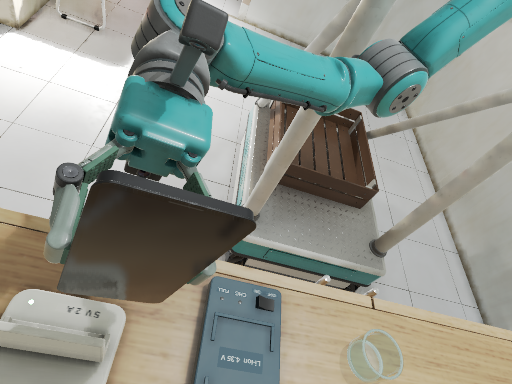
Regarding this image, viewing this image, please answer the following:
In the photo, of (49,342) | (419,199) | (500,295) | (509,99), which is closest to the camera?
(49,342)

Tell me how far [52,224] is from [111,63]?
1814 millimetres

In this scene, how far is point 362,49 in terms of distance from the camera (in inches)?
26.43

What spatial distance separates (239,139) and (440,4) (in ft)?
6.243

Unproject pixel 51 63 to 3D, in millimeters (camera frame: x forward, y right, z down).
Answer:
(1585, -976, -613)

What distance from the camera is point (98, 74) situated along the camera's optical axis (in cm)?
165.3

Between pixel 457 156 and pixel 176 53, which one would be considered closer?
pixel 176 53

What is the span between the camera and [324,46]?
2.893 ft

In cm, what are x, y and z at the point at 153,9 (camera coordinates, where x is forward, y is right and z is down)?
(29.4, -9.1, -16.2)

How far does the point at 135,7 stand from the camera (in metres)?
2.150

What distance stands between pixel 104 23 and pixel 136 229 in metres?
2.079

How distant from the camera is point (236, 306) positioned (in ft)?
1.273

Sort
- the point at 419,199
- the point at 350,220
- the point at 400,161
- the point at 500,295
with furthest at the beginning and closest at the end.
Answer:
the point at 400,161 → the point at 419,199 → the point at 500,295 → the point at 350,220

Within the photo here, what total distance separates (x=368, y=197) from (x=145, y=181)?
1268mm

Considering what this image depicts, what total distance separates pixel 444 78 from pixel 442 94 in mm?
125

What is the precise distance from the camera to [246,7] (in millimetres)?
2508

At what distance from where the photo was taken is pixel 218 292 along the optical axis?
39.0 cm

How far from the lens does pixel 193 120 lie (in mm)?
257

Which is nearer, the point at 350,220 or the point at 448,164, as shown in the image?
the point at 350,220

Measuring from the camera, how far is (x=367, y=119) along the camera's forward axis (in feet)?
7.675

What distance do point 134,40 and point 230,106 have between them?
5.196ft

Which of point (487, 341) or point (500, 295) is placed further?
point (500, 295)

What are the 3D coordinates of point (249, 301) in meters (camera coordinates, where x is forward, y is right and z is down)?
(0.397, -0.008, 0.131)
